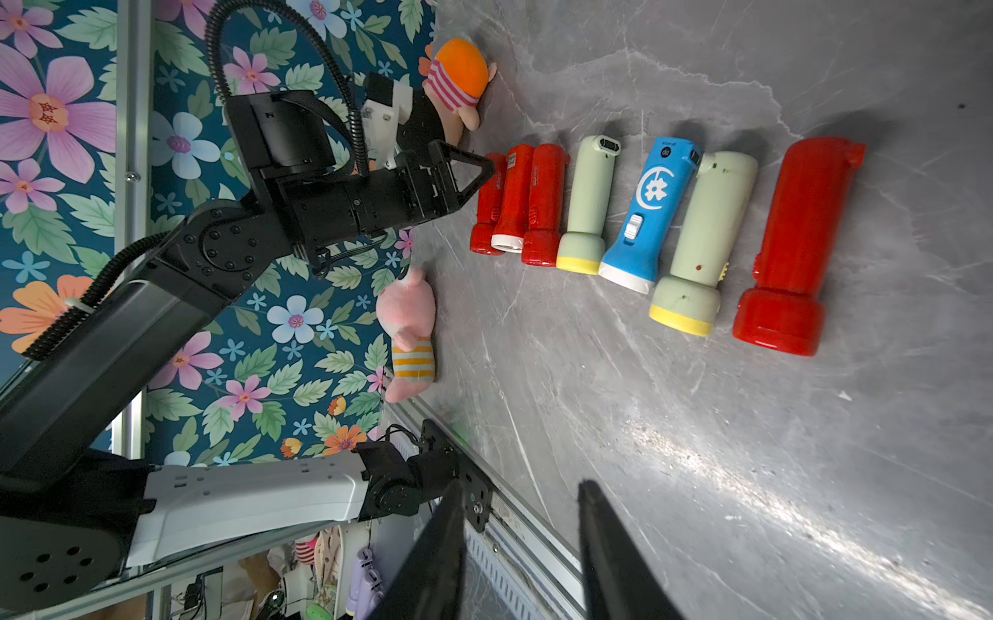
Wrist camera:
Along the approach direction, how far must the gripper still advance to reach the small red flashlight at (550, 162)?
Answer:
32.7 centimeters
left/right + up/down from the gripper's centerline to the small red flashlight at (550, 162)
Answer:
right: 3.6 centimeters and up: 4.7 centimeters
